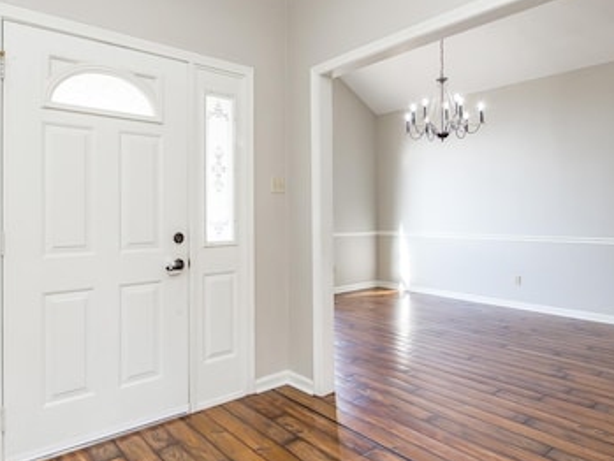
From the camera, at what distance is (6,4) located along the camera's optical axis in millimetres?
1939

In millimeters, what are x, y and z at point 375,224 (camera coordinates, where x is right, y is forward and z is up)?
(1165, 7720, 126)

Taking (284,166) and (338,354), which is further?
(338,354)

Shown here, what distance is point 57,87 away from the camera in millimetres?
2112

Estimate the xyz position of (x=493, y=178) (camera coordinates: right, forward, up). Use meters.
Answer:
(2.53, 6.13, 0.73)

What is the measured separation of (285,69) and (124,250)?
1.78 m

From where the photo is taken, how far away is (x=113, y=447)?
226cm

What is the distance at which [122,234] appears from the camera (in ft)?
7.74

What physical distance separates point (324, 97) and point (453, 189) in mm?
4175

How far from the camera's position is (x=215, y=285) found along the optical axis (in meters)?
2.81

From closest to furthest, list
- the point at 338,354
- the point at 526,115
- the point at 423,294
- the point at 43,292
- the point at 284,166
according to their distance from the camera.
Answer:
the point at 43,292 < the point at 284,166 < the point at 338,354 < the point at 526,115 < the point at 423,294

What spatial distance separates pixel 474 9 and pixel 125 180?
2.01 metres

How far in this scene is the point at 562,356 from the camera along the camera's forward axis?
13.0 ft

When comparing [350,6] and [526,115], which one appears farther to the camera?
[526,115]

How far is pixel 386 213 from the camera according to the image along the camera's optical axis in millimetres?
7559

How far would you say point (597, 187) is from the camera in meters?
5.29

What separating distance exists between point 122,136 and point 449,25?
6.08 ft

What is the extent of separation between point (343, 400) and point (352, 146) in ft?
16.6

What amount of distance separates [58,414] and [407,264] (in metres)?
5.86

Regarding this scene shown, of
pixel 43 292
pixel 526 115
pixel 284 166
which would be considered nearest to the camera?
pixel 43 292

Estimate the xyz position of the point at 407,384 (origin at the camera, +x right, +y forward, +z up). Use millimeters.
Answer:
(709, 3246, -1119)

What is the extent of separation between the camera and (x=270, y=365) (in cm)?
311

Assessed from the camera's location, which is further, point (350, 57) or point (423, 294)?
point (423, 294)
